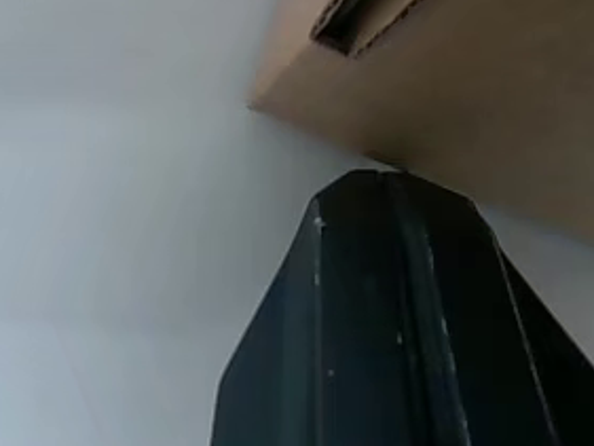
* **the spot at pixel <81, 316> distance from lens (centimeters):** 9.1
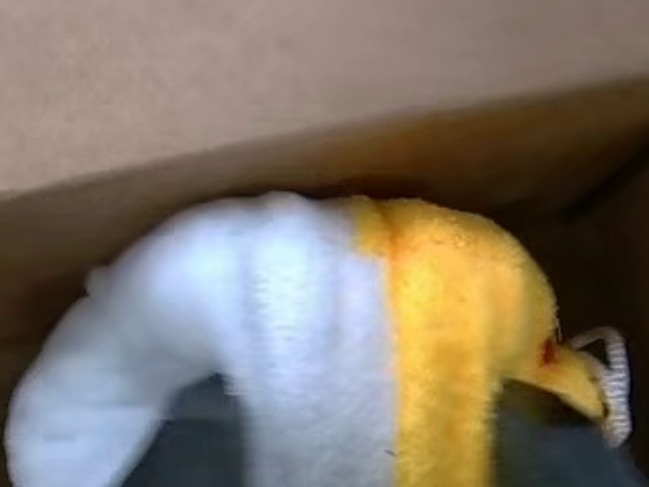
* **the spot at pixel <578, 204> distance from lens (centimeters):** 14.8
